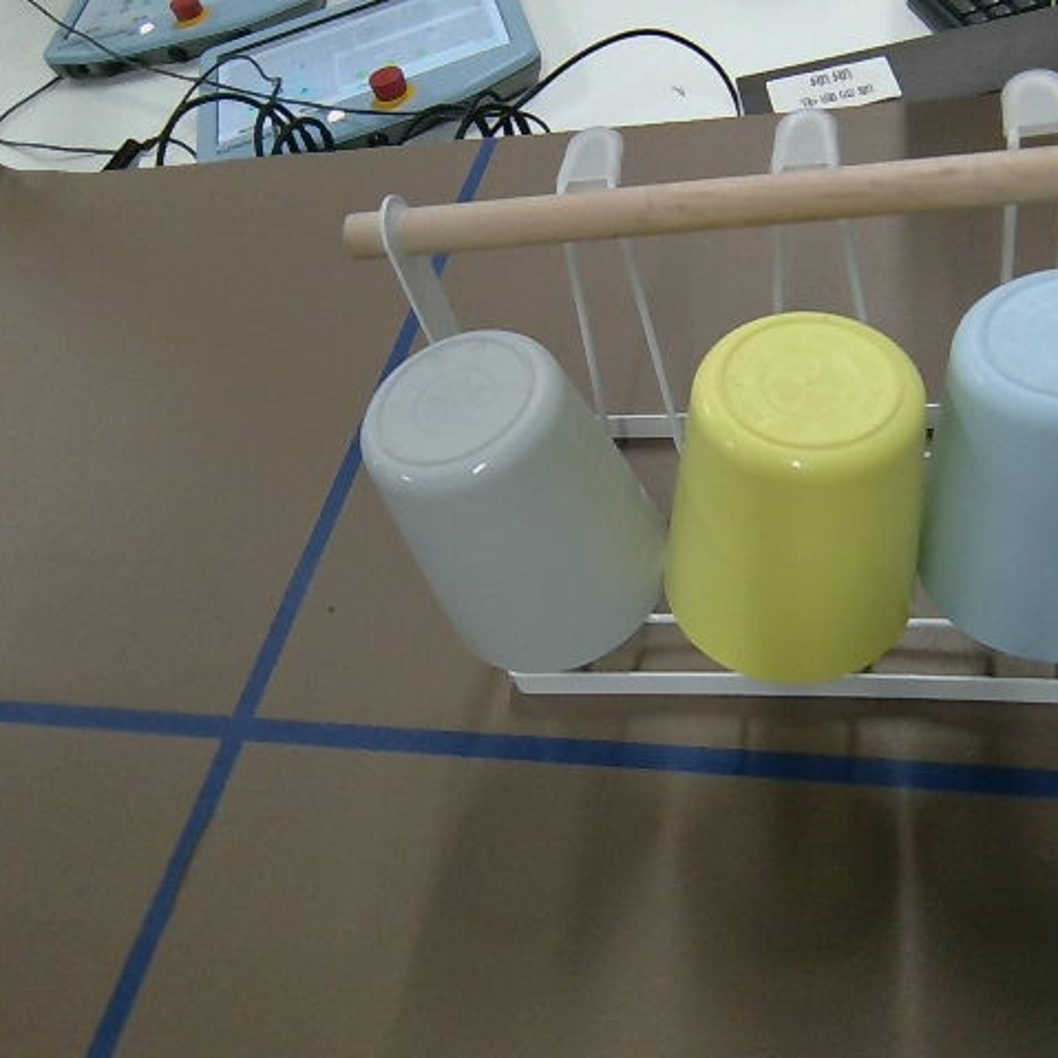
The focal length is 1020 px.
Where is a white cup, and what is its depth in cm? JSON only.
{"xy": [531, 526], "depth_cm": 26.3}
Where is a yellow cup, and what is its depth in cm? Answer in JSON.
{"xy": [796, 517], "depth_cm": 24.8}
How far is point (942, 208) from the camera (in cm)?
26.7
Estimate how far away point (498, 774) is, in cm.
37.7
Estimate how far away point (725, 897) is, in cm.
33.4
